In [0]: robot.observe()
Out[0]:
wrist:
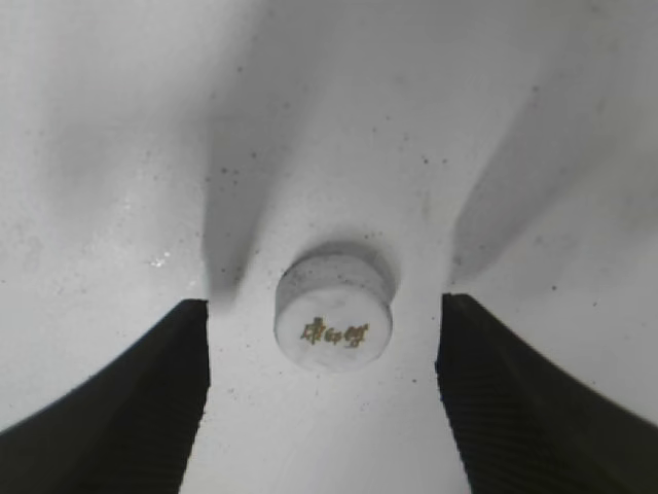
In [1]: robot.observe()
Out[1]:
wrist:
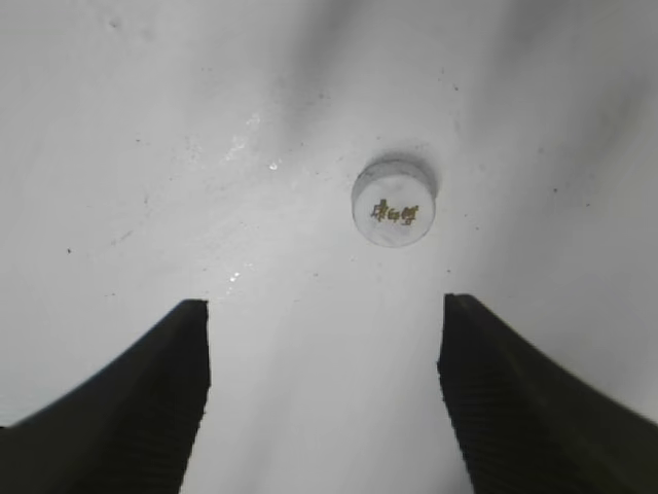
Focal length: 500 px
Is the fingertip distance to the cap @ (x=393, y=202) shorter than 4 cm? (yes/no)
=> no
